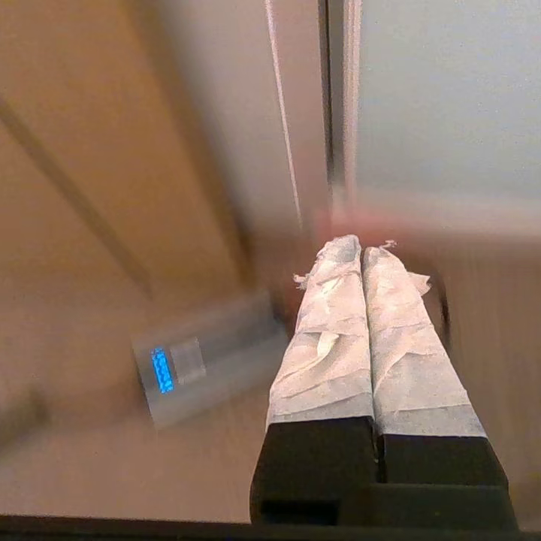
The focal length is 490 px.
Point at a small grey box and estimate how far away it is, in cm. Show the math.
Position in the image: (207, 361)
Endpoints: (142, 386), (282, 325)
Apparent span = √((282 - 142)² + (386 - 325)²) = 153 px
True span ≈ 20.9 cm
Distance from the camera = focal length × true span / apparent span = 490 × 20.9 / 153 = 66.9 cm
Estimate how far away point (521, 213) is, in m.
0.741
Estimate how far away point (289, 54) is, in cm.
49.4
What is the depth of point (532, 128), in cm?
58.0
